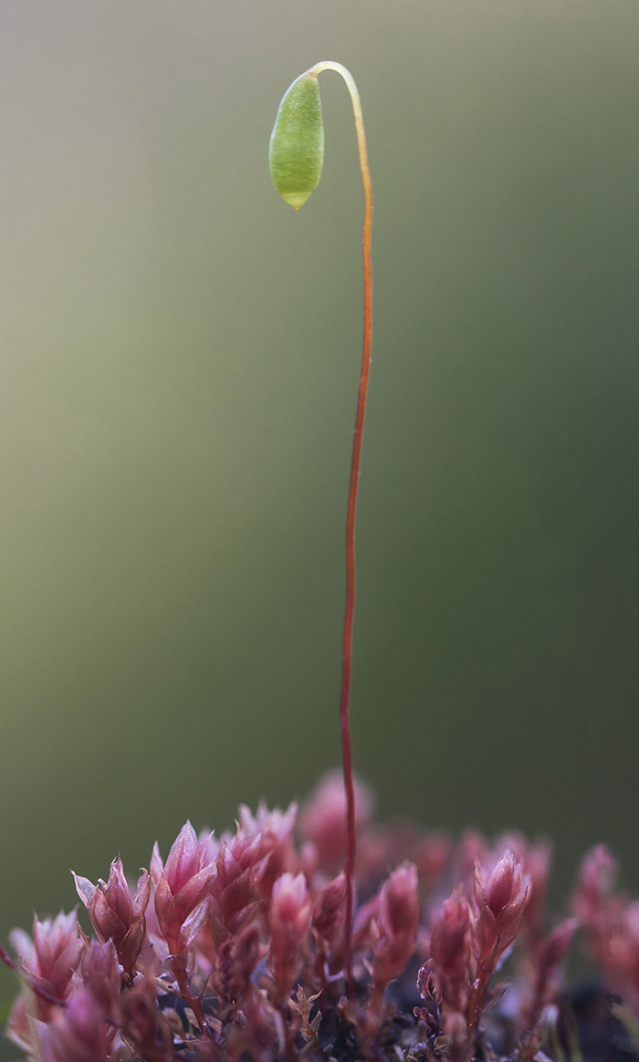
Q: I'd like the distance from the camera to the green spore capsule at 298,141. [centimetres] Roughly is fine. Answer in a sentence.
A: From where the picture was taken, the green spore capsule at 298,141 is about 2 cm away.
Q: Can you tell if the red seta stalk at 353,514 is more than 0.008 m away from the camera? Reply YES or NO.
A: YES.
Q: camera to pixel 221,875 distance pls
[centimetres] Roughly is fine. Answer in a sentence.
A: From the viewpoint of this photo, pixel 221,875 is 2 cm away.
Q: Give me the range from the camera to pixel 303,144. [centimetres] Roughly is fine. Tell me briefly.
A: Pixel 303,144 appears at a camera distance of 2 cm.
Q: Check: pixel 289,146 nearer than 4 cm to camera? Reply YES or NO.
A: YES.
